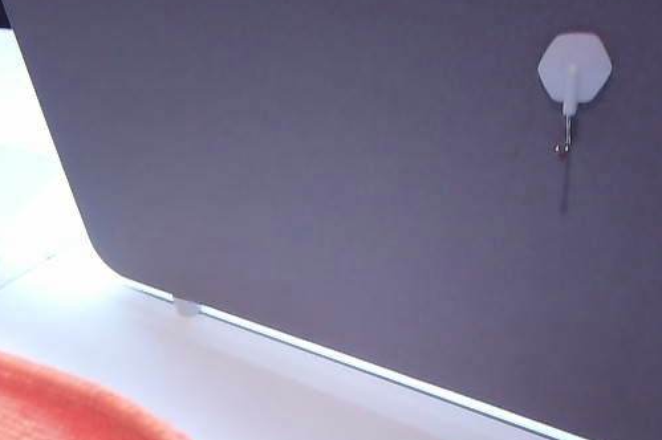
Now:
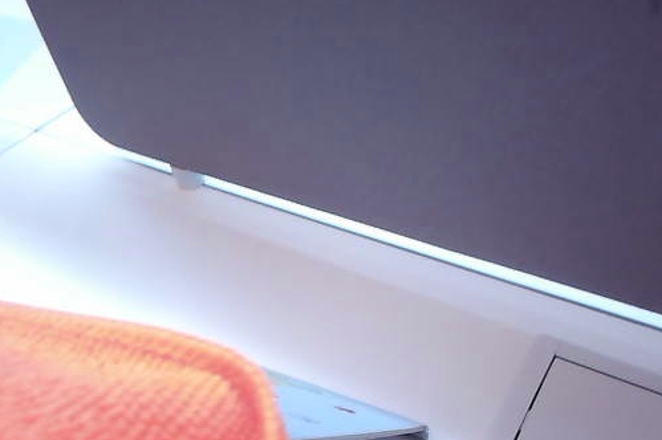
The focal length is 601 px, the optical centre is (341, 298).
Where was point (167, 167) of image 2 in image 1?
[170, 296]
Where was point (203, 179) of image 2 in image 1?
[200, 308]
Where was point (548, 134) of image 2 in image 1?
[490, 293]
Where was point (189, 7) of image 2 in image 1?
[202, 178]
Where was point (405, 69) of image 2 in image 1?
[376, 237]
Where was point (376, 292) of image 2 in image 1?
[351, 415]
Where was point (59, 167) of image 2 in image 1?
[69, 293]
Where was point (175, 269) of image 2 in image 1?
[173, 390]
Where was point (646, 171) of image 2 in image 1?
[568, 326]
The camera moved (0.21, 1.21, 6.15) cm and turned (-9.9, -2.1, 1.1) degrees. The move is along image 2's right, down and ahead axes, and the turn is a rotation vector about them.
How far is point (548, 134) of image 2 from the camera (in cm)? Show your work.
Match in image 1: (490, 293)
Lens distortion: small
Corrected for the turn = (490, 293) rotated by (9.9, 2.1, -1.1) degrees = (515, 184)
Shift in y = 184 - 134 = 50 px
Pixels from centre = 184 - 298 = -114 px
Depth = (focal length · move down - pixels from centre · move ahead) / shift = (601 · 1.21 - (-114) · 6.15) / 50 = (727.21 - (-701.1)) / 50 = 1428.31 / 50 = 28.6 cm
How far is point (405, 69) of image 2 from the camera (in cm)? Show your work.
Match in image 1: (376, 237)
Lens distortion: small
Corrected for the turn = (376, 237) rotated by (9.9, 2.1, -1.1) degrees = (398, 128)
Shift in y = 128 - 69 = 59 px
Pixels from centre = 128 - 298 = -170 px
Depth = (focal length · move down - pixels from centre · move ahead) / shift = (601 · 1.21 - (-170) · 6.15) / 59 = (727.21 - (-1045.5)) / 59 = 1772.71 / 59 = 30.0 cm
